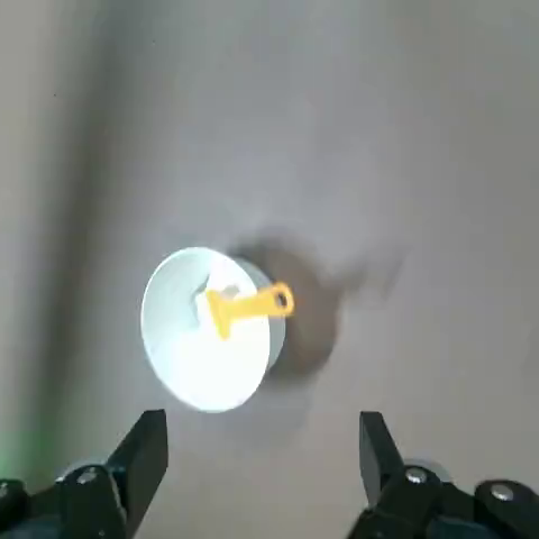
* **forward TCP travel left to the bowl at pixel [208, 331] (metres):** 0.198
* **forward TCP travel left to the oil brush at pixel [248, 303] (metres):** 0.141
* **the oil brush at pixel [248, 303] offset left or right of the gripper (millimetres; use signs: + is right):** -19
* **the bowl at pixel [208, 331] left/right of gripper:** left
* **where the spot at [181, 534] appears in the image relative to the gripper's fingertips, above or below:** below
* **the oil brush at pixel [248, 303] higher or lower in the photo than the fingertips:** higher
